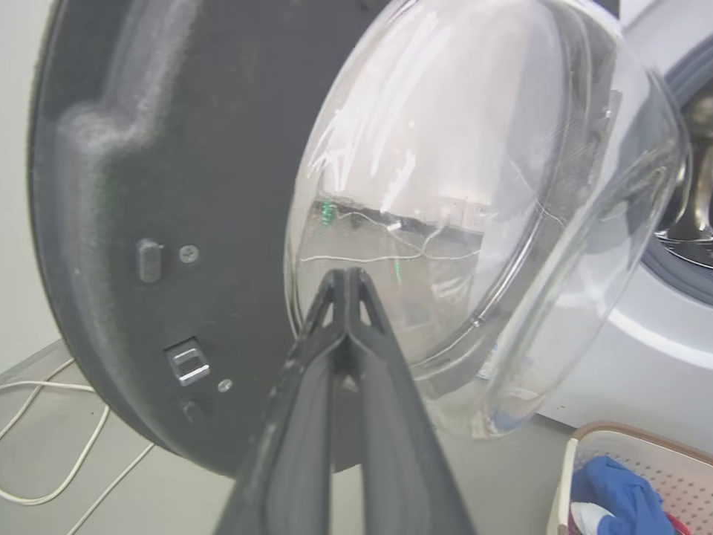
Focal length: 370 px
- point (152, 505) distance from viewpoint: 0.549 metres.
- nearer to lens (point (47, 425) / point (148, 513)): Point (148, 513).
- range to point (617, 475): 0.411 metres.
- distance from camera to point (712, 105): 0.605 metres.
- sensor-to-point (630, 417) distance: 0.547 metres.
